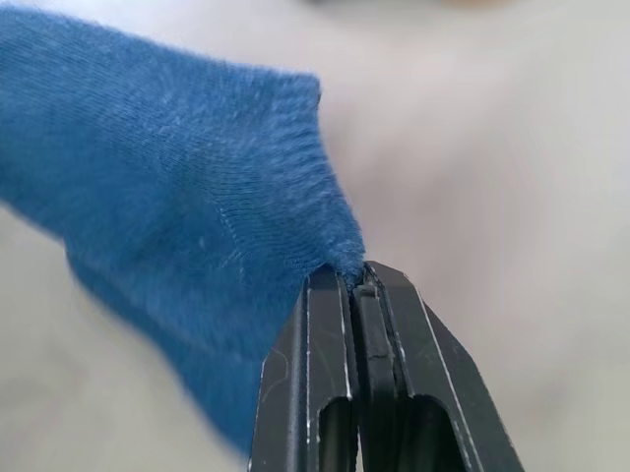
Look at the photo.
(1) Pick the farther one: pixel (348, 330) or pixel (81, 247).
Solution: pixel (81, 247)
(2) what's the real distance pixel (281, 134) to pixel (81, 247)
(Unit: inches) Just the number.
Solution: 3.3
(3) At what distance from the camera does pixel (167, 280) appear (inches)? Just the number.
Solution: 4.7
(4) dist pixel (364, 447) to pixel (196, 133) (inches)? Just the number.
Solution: 3.3
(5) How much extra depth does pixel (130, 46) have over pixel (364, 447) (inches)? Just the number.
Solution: 2.2
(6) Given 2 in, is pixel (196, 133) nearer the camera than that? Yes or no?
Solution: no
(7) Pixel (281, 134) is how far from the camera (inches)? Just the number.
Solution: 3.7
